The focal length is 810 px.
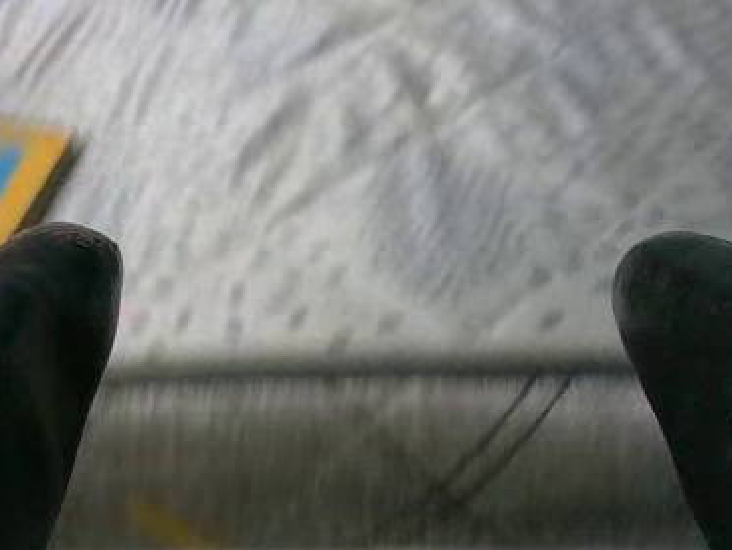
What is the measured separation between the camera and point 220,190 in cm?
33.8

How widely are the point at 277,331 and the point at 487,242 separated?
8.6 centimetres

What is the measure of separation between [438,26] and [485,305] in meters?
0.23

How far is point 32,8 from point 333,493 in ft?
1.33

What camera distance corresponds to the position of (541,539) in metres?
0.27

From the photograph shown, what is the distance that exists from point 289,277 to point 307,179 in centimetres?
6.2

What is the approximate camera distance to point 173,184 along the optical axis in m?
0.34

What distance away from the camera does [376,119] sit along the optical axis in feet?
1.23

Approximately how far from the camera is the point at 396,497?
10.42 inches

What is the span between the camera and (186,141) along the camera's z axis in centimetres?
37.1

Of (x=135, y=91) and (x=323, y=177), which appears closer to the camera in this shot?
(x=323, y=177)

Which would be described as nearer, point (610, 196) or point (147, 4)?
point (610, 196)

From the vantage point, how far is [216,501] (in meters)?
0.27

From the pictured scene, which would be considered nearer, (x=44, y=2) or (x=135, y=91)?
(x=135, y=91)

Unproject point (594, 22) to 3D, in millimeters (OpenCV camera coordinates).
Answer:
(127, -141, 447)

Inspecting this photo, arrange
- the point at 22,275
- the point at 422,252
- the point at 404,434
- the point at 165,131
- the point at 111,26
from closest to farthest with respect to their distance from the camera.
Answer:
the point at 22,275
the point at 404,434
the point at 422,252
the point at 165,131
the point at 111,26

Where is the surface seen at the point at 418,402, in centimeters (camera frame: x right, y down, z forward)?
(1.6, 4.1, 26.1)

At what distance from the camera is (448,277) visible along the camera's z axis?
292mm

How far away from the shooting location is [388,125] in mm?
370

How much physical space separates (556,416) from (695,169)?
0.14 metres

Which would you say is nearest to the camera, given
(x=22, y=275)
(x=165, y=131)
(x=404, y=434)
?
(x=22, y=275)

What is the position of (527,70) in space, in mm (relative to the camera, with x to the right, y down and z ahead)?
(81, -104, 407)

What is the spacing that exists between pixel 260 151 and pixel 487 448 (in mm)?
172
